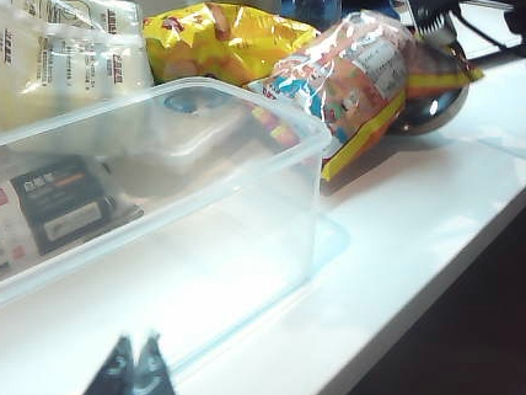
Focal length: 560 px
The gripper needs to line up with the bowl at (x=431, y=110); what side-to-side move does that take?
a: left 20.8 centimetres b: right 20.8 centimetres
b
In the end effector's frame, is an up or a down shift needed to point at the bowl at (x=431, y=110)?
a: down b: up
a
